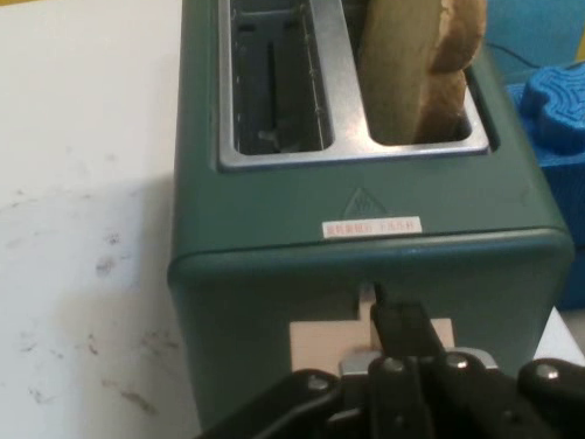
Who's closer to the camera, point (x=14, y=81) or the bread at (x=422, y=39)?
The nearer one is the bread at (x=422, y=39).
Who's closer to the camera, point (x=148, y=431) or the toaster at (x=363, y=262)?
The nearer one is the toaster at (x=363, y=262).
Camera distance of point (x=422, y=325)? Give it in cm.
About 16.4 centimeters from the camera.
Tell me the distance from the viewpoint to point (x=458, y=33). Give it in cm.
About 23.5 centimeters from the camera.
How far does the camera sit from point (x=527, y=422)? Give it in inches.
Maybe 4.5 inches.
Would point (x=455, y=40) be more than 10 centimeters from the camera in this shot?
Yes.
